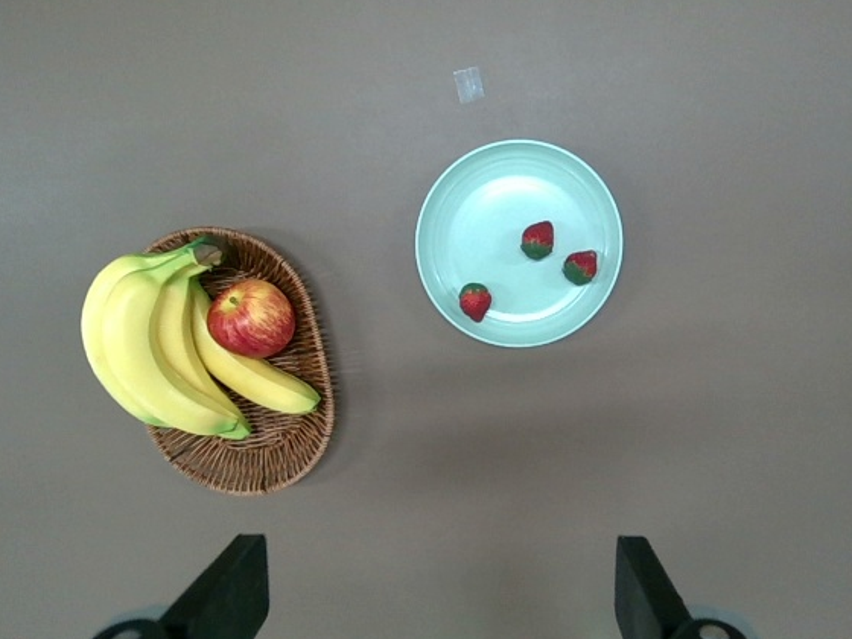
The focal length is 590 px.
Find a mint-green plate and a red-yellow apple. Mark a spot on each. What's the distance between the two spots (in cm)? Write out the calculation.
Mint-green plate: at (515, 183), depth ≈ 57.3 cm
Red-yellow apple: at (251, 320), depth ≈ 54.7 cm
Gap across the image ≈ 28.0 cm
Depth gap = 57.3 - 54.7 = 2.6 cm
Distance = √(gap across the image² + depth gap²) = √(28.0² + 2.6²) = 28.1 cm
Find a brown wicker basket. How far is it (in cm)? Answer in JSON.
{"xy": [285, 445], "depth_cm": 63.2}
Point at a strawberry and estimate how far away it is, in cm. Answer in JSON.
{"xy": [539, 236], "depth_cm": 55.5}
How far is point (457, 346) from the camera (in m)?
0.612
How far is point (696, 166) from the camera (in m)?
0.568
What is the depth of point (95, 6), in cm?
56.9
